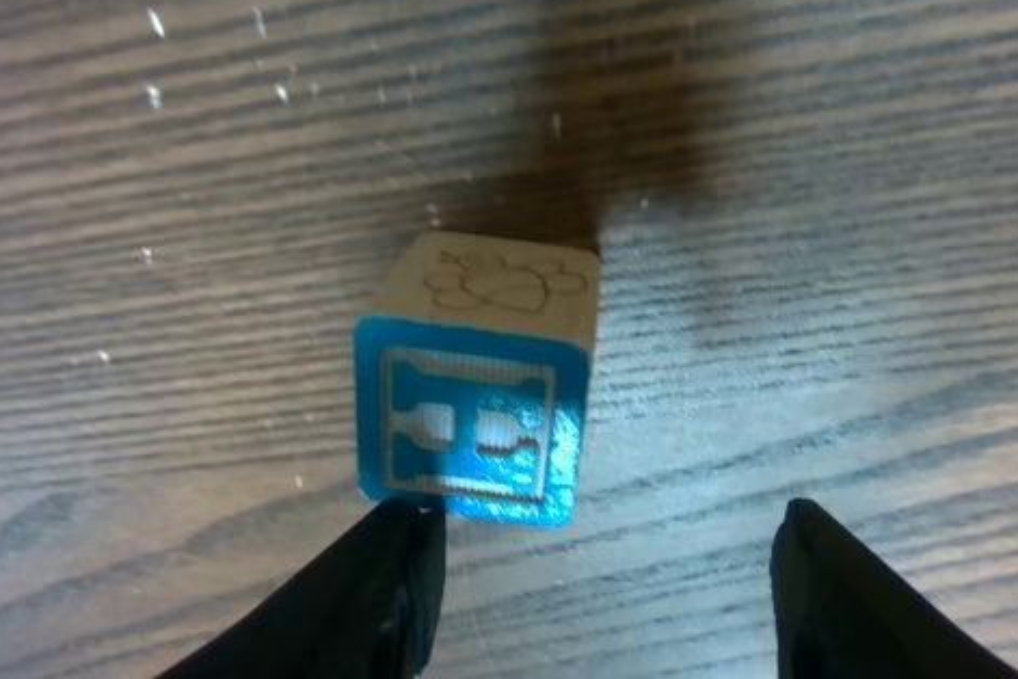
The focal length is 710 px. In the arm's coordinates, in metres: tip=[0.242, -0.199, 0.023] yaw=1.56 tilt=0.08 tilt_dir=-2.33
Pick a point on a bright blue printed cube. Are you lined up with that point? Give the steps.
Bright blue printed cube: at (476, 331)
Spot straight below the gripper: (587, 410)
Offset right in the picture ≈ -0.011 m
Offset up in the picture ≈ 0.031 m
Picture right, in the arm's axes = (cos(yaw), sin(yaw)) = (cos(1.56), sin(1.56)) = (0.011, 1.000)
Picture up, in the arm's axes = (-sin(yaw), cos(yaw)) = (-1.000, 0.011)
Move = offset right × picture right + offset up × picture up = -0.011 × (0.011, 1.000) + 0.031 × (-1.000, 0.011) = (-0.031, -0.011) m
New position = tip + move = (0.242, -0.199) + (-0.031, -0.011) = (0.211, -0.210) m
Distance to move = √((-0.031)² + (-0.011)²) = 0.033 m
Lined up (within 0.02 m)? 0.033 ≥ 0.02, so no
